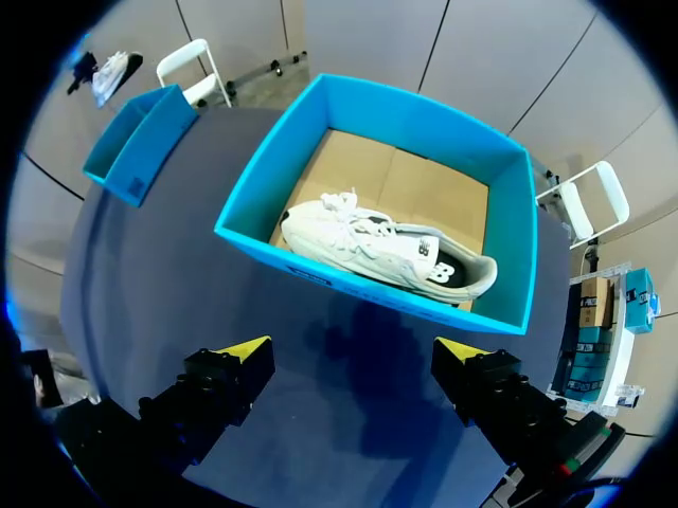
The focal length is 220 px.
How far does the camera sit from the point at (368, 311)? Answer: 0.331 m
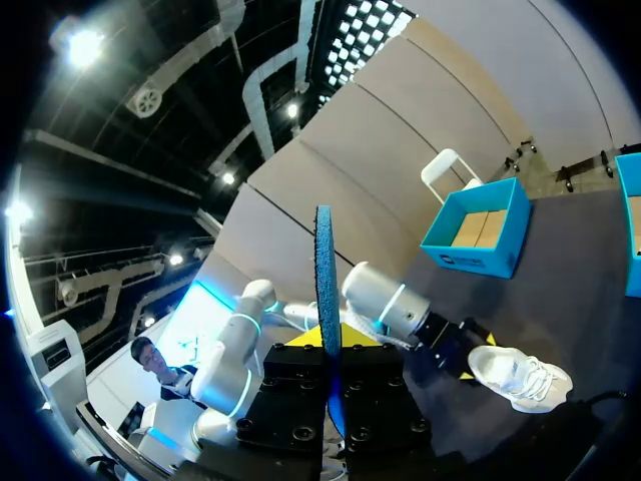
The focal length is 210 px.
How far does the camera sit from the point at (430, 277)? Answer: 0.833 m
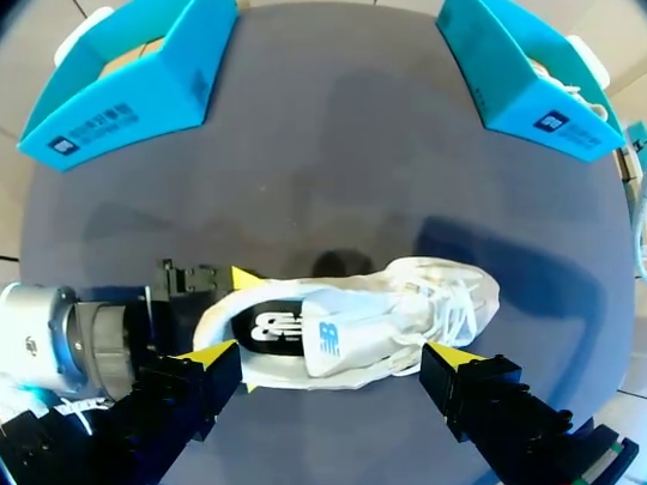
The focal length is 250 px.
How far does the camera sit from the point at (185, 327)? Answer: 0.253 m
